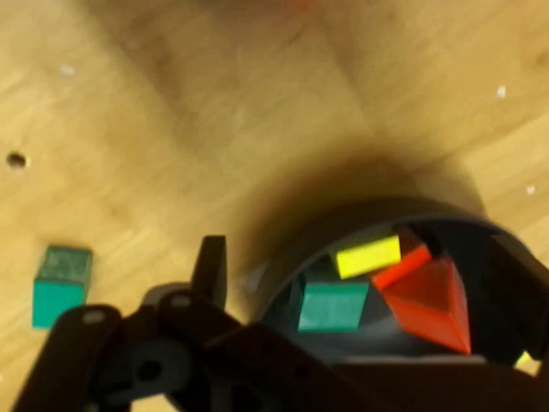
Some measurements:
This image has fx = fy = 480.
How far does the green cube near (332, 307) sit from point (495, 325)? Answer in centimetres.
approx. 10.3 centimetres
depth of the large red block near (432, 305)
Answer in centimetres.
approx. 26.8 centimetres
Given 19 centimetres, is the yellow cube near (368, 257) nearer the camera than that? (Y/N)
N
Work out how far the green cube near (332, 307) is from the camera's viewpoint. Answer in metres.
approx. 0.286 metres
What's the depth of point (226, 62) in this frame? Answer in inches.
approx. 9.2 inches
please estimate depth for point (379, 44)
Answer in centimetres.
approx. 24.4 centimetres
